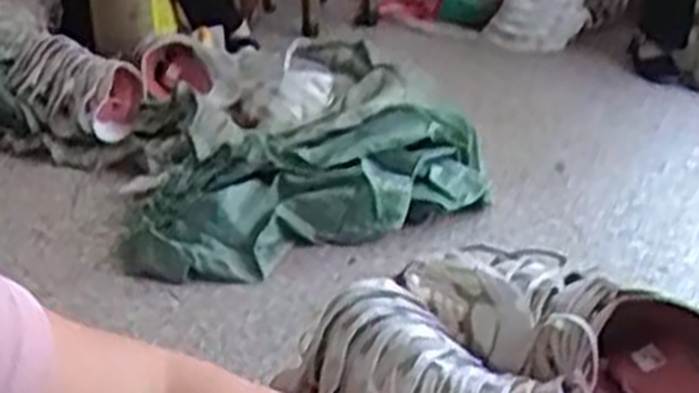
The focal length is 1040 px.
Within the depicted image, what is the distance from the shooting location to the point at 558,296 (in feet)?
3.656

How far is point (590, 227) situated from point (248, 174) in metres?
0.610

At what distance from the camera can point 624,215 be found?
184.6cm

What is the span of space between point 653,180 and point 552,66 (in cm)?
64.0

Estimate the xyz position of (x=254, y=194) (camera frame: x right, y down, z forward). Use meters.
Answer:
(-0.166, -0.004, 1.812)

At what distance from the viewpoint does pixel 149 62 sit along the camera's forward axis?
2.252 metres

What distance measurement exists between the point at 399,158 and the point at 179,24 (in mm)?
822

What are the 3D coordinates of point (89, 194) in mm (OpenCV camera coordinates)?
(-495, -4, 1973)

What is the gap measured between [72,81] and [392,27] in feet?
3.190

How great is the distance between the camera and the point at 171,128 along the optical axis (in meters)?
2.045

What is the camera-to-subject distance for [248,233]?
1.779m

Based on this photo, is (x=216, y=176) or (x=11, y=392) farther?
(x=216, y=176)

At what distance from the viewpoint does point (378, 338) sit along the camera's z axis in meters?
1.058

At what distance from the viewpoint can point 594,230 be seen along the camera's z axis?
1.829 m

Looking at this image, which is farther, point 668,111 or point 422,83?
point 422,83

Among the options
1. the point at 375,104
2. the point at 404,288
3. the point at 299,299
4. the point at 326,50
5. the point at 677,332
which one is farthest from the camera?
the point at 326,50

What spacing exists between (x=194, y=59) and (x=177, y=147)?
1.336 ft

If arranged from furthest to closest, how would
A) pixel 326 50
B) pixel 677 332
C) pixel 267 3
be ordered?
pixel 267 3 > pixel 326 50 > pixel 677 332

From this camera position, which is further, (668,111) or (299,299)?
(668,111)

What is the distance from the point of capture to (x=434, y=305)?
1.187 metres

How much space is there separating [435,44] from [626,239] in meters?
1.039

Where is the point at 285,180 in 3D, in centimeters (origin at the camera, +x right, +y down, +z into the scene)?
(-11.2, -2.8, 183.1)

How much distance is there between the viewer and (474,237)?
176.0cm
